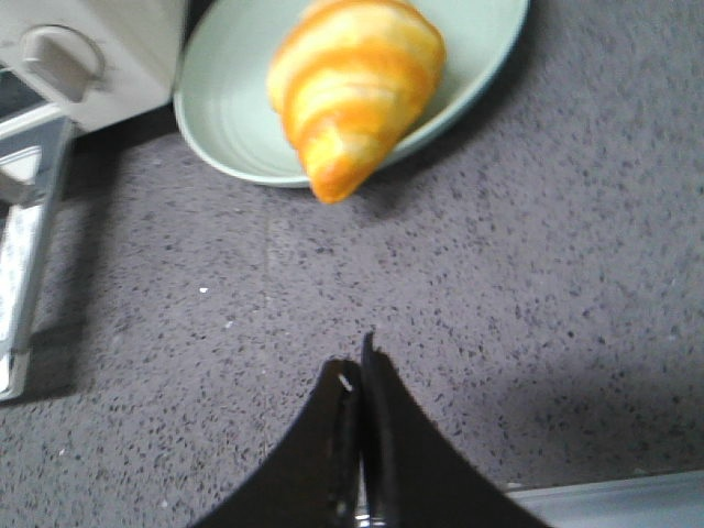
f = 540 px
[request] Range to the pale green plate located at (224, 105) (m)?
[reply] Maybe 0.318 metres.
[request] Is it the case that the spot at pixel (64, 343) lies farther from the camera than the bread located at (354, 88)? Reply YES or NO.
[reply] YES
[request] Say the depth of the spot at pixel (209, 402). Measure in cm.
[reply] Estimated at 24.4 centimetres.
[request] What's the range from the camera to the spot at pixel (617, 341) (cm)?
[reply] Depth: 19.2 centimetres.
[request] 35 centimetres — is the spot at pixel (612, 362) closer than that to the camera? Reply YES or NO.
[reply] YES
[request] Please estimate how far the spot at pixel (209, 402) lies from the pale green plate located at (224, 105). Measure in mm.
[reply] About 170 millimetres apart.
